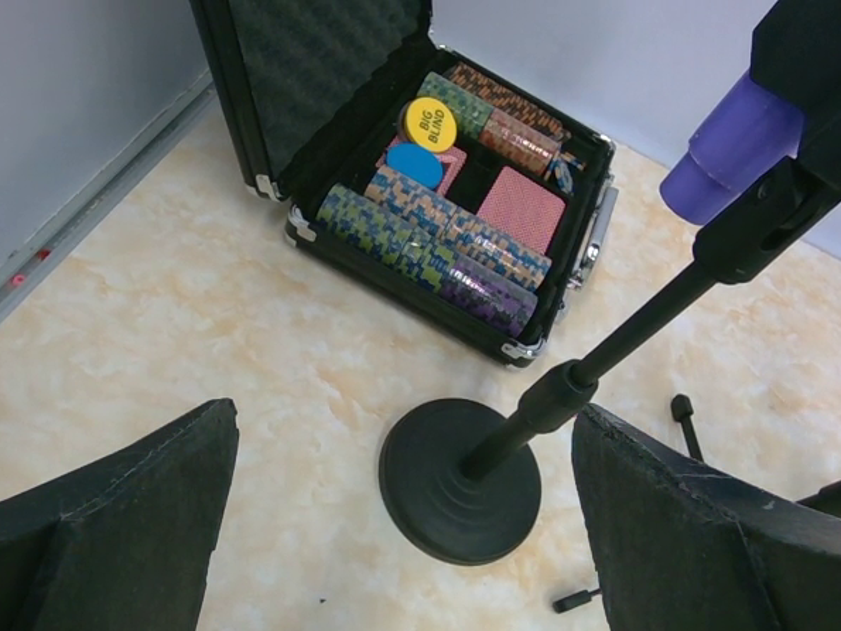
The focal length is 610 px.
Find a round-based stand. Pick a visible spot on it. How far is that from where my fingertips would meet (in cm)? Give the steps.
Where the fingertips would meet: at (398, 419), depth ≈ 14.9 cm
Round-based stand: at (465, 519), depth ≈ 37.6 cm
Forward = object depth − fingertip depth = 37.6 − 14.9 = 22.7 cm
Right of the fingertips ≈ 4.1 cm
Down from the fingertips ≈ 9.2 cm
Straight-line distance = √(forward² + right² + down²) = √(22.7² + 4.1² + 9.2²) = 24.8 cm
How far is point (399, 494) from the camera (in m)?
0.373
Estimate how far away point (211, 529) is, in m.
0.132
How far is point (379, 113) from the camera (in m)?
0.516
